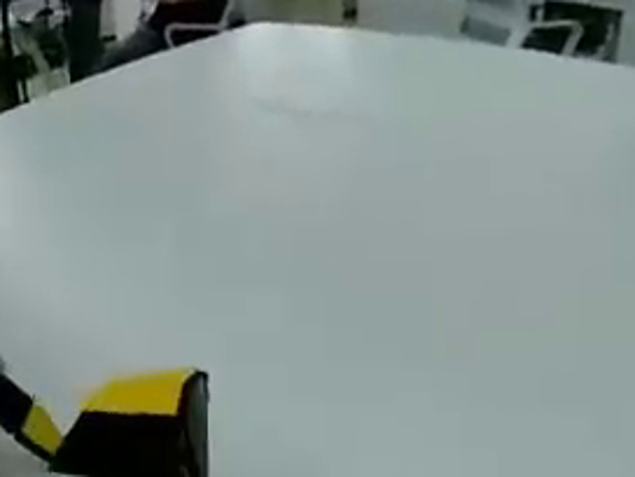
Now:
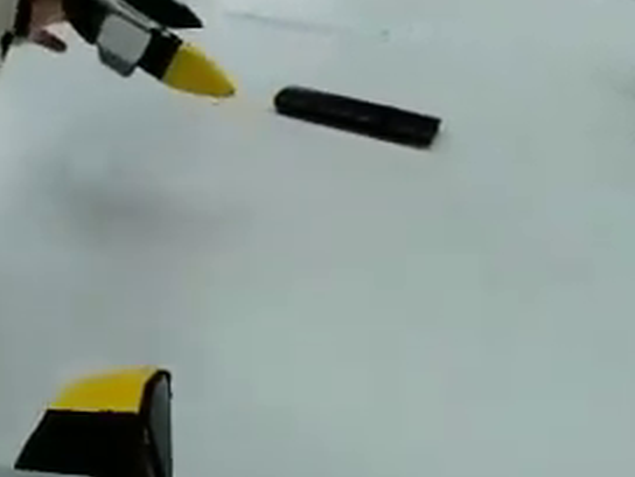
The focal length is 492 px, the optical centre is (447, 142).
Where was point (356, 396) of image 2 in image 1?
[384, 466]
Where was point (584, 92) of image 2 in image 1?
[599, 169]
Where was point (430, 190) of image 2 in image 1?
[452, 274]
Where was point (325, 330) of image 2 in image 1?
[355, 407]
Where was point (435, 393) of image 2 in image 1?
[459, 463]
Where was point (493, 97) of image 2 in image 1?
[511, 180]
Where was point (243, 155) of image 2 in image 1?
[273, 242]
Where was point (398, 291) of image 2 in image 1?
[423, 369]
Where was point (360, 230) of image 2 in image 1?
[386, 313]
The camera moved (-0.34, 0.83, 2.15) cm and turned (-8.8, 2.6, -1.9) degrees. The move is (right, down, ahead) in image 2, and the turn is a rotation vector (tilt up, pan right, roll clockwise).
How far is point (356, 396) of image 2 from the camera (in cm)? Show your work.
Match in image 1: (384, 466)
Lens distortion: too large to triangulate
Estimated depth: about 21.3 cm
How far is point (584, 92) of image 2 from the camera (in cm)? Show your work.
Match in image 1: (599, 169)
Lens distortion: small
With the camera's turn undone = (599, 169) rotated by (8.8, -2.6, 1.9) degrees = (575, 98)
Disparity in x = 575 - 584 = -9 px, too small to triangulate
Estimated depth: about 54.3 cm
